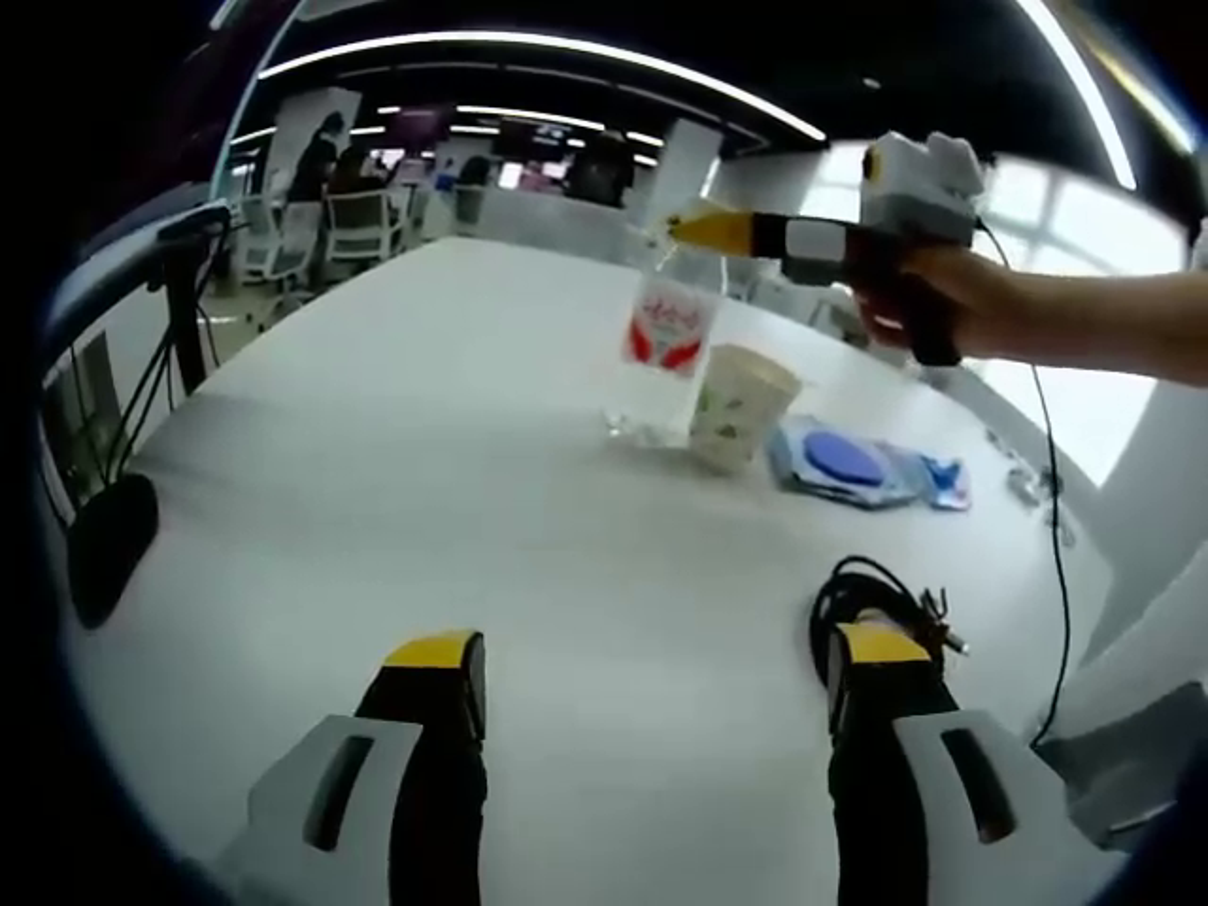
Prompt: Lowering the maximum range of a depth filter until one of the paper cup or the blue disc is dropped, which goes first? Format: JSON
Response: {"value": "the blue disc"}

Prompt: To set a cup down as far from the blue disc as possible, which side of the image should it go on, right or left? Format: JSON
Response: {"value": "left"}

